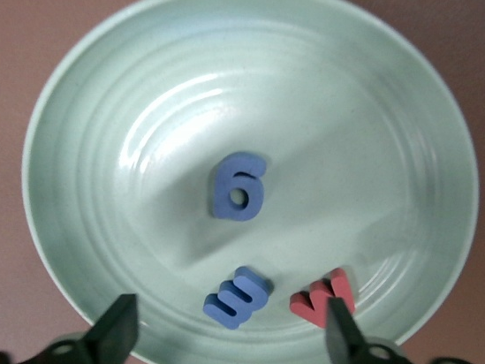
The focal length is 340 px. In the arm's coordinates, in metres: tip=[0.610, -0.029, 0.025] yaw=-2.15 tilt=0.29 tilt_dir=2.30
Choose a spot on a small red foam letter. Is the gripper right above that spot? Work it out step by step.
Small red foam letter: pixel (309, 307)
Spot straight below the gripper: (238, 287)
Gap right in the picture ≈ 0.039 m
Gap up in the picture ≈ -0.012 m
Picture right, in the arm's axes = (cos(yaw), sin(yaw)) = (cos(-2.15), sin(-2.15)) = (-0.547, -0.837)
Picture up, in the arm's axes = (-sin(yaw), cos(yaw)) = (0.837, -0.547)
Move = gap right × picture right + gap up × picture up = 0.039 × (-0.547, -0.837) + (-0.012) × (0.837, -0.547) = (-0.031, -0.026) m
Target = tip + move = (0.610, -0.029) + (-0.031, -0.026) = (0.579, -0.055) m
Distance to move = √((-0.031)² + (-0.026)²) = 0.040 m
Lined up (within 0.02 m)? 0.040 ≥ 0.02, so no
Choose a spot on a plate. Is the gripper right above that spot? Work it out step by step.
Plate: pixel (208, 72)
Spot straight below the gripper: (238, 287)
Gap right in the picture ≈ -0.009 m
Gap up in the picture ≈ 0.110 m
Picture right, in the arm's axes = (cos(yaw), sin(yaw)) = (cos(-2.15), sin(-2.15)) = (-0.547, -0.837)
Picture up, in the arm's axes = (-sin(yaw), cos(yaw)) = (0.837, -0.547)
Move = gap right × picture right + gap up × picture up = -0.009 × (-0.547, -0.837) + 0.110 × (0.837, -0.547) = (0.097, -0.053) m
Target = tip + move = (0.610, -0.029) + (0.097, -0.053) = (0.707, -0.082) m
Distance to move = √(0.097² + (-0.053)²) = 0.111 m
Lined up (within 0.02 m)? 0.111 ≥ 0.02, so no
